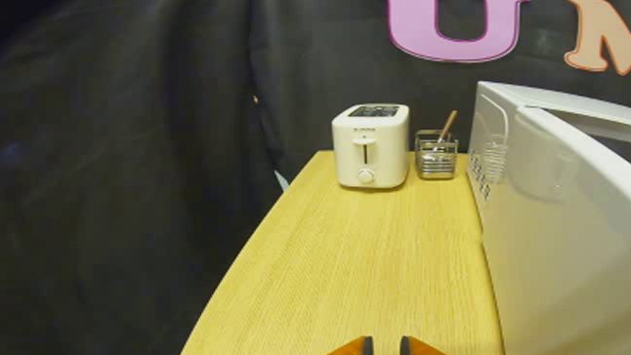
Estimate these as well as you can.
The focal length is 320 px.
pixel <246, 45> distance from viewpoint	64.3cm
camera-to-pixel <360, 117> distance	52.8cm
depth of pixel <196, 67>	54.0cm
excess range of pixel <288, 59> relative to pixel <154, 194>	18.1cm
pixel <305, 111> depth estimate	72.4cm
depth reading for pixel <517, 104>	25.8cm
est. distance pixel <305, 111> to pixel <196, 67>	28.6cm
